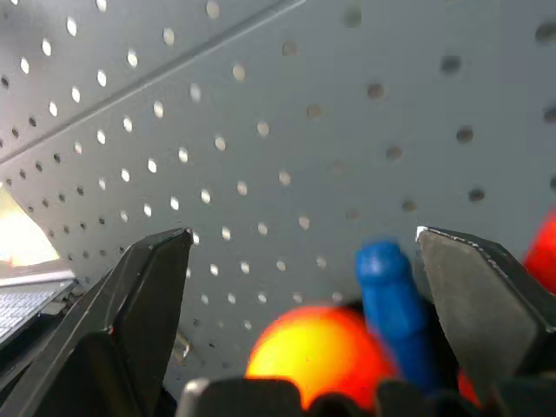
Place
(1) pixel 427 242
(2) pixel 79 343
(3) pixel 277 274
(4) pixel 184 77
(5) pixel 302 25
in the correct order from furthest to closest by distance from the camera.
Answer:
1. (3) pixel 277 274
2. (4) pixel 184 77
3. (5) pixel 302 25
4. (1) pixel 427 242
5. (2) pixel 79 343

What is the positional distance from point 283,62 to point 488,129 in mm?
78

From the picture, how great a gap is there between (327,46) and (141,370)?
4.59 inches

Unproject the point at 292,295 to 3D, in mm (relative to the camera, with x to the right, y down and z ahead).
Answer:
(8, 49, 196)

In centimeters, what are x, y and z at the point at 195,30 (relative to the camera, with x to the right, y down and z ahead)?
(-3.5, -7.5, 14.1)

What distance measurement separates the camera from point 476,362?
0.08m

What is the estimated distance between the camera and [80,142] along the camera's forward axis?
7.85 inches

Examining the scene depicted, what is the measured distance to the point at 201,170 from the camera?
0.577 feet

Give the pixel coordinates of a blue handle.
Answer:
(391,296)

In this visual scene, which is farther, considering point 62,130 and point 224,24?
point 62,130

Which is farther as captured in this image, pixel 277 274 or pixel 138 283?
pixel 277 274

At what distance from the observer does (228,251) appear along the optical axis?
0.652ft

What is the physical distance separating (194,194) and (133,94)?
2.30 inches

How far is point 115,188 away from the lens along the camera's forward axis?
207mm

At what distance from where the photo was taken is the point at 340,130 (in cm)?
13.8

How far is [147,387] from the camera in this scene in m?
0.07

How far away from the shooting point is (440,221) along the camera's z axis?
141 millimetres
